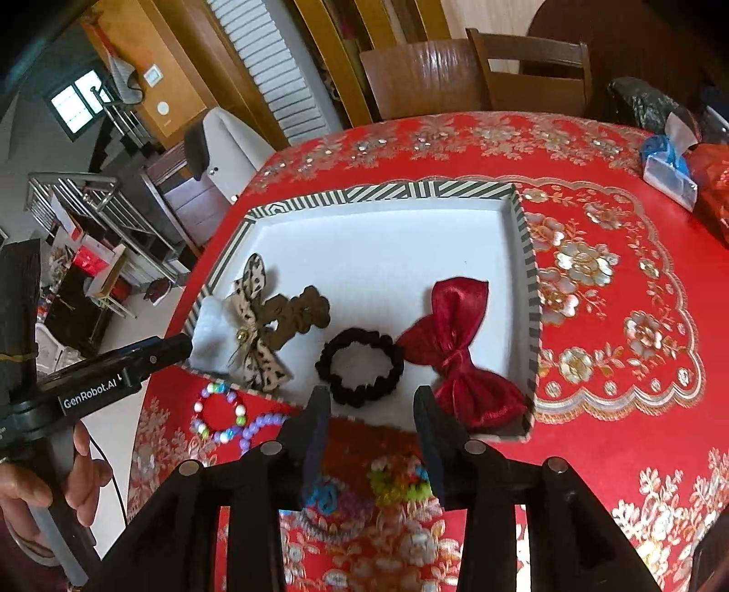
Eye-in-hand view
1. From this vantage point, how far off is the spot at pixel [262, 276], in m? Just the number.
0.249
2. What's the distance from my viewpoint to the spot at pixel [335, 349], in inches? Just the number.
8.7
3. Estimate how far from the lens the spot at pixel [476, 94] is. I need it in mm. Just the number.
600
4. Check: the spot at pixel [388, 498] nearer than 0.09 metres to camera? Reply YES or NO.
NO
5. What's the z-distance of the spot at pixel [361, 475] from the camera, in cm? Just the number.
17.7
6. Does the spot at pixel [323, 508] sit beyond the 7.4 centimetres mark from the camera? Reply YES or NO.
YES
